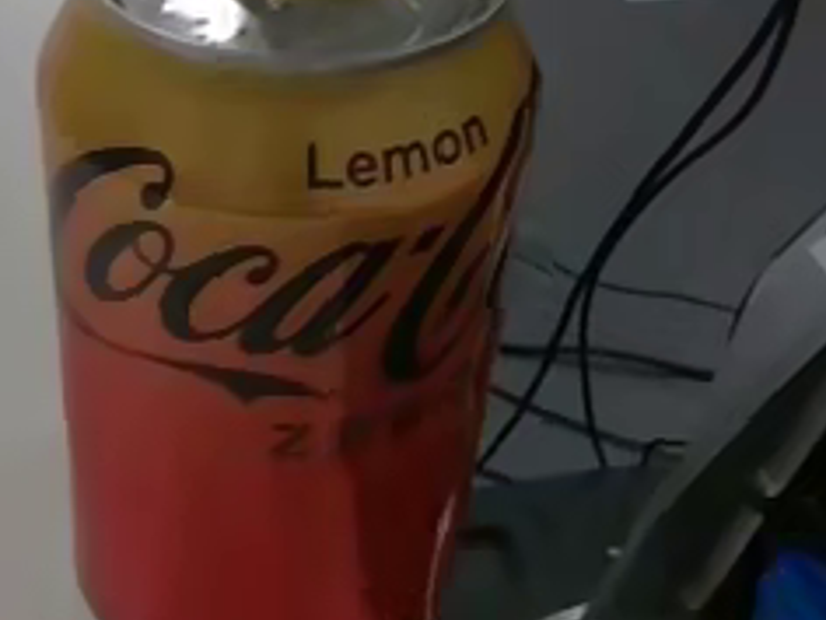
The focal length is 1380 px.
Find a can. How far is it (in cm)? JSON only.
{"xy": [288, 176], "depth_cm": 15.5}
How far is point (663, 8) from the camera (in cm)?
189.8
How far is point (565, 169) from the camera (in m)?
1.619
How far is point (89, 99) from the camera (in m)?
0.162
